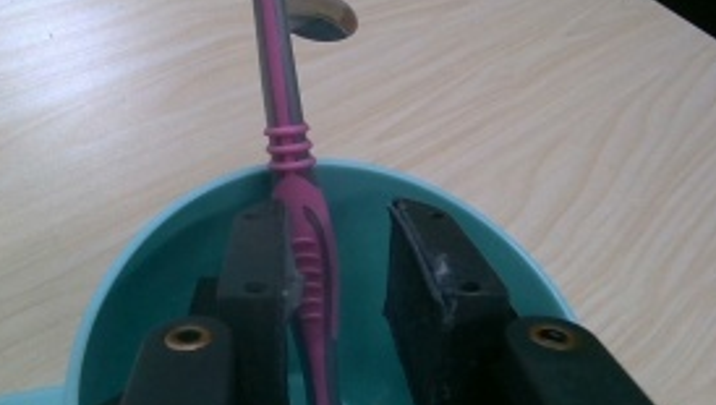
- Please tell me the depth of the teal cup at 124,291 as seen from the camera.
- 3.2 in.
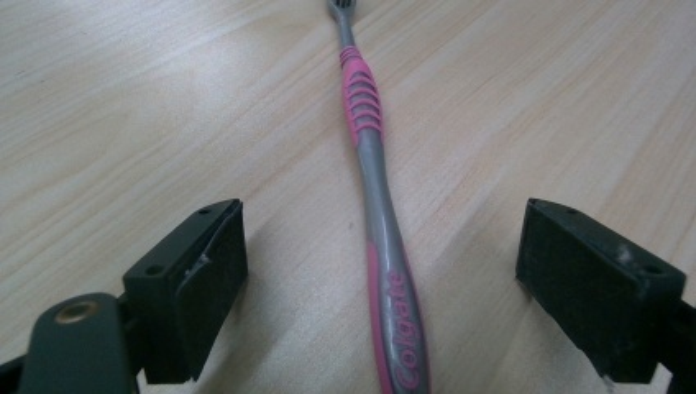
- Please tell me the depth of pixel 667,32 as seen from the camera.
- 6.2 in.
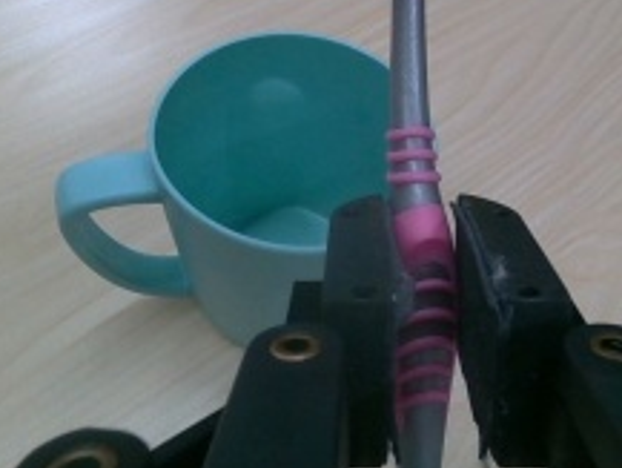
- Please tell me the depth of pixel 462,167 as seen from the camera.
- 12.6 in.
